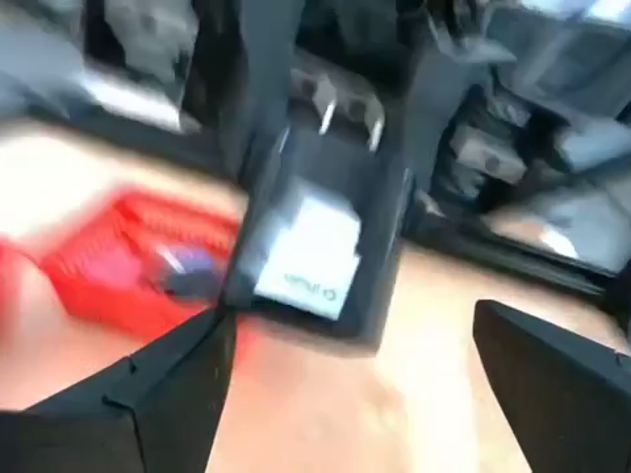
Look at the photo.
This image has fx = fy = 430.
The depth of the white label at [310, 268] is 0.101m.
distance from the surface at [327, 426] to the white label at [310, 268] is roughly 0.215m
The 3D distance between the surface at [146, 242] and the surface at [518, 267] comes to 0.395m.
Of the surface at [201, 208] and the surface at [327, 426], the camera is farther from the surface at [201, 208].
